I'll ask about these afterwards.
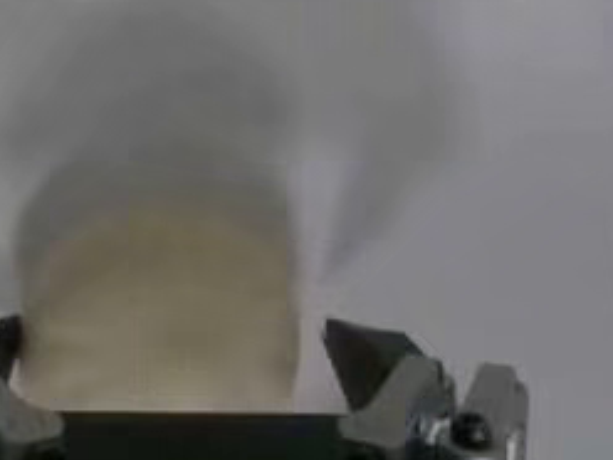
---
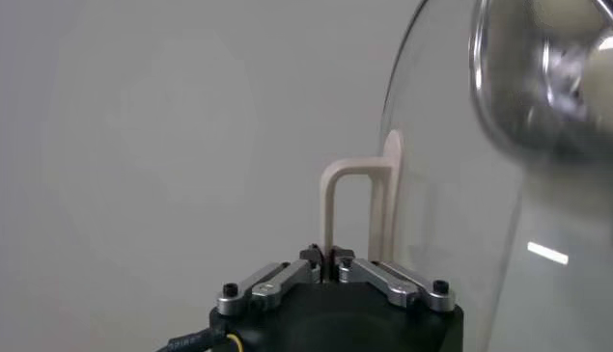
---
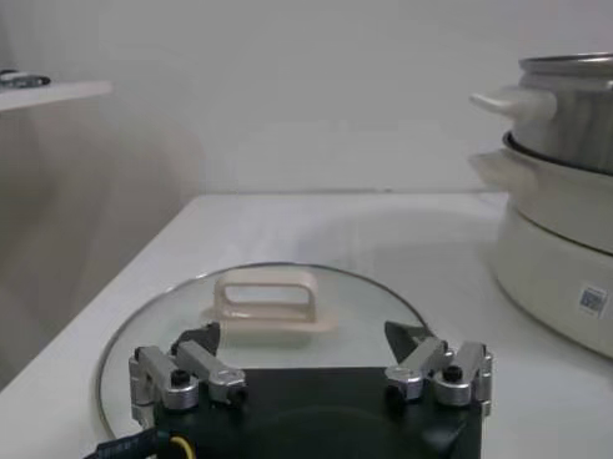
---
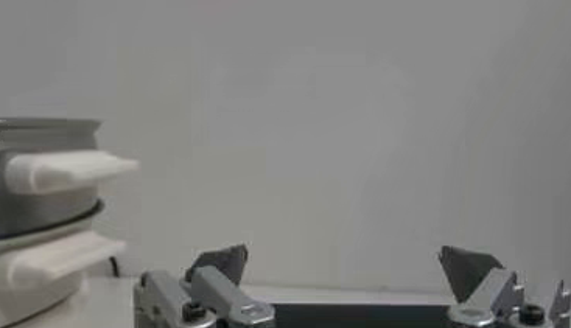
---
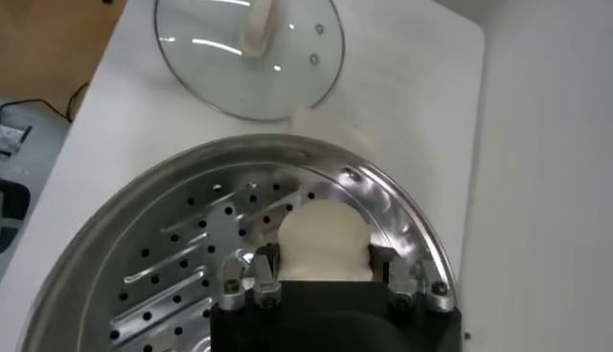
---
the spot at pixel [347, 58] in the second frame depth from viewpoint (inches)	20.2
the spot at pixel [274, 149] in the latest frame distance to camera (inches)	10.2
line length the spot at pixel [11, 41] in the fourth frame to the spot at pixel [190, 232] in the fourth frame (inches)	14.8
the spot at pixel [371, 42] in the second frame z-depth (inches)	20.0
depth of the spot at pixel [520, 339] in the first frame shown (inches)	11.0
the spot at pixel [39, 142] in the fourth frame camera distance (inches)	13.4
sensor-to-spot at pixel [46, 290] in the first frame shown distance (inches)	9.3
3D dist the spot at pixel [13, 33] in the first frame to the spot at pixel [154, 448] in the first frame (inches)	5.0
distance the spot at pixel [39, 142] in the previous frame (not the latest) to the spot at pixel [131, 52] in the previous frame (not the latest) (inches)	15.9
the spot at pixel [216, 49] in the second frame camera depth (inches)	20.4
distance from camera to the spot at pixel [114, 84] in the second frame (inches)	21.0
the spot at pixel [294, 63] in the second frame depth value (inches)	20.4
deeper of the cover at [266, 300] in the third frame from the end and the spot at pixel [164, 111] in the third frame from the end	spot at pixel [164, 111] in the third frame from the end
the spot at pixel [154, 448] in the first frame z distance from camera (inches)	6.1
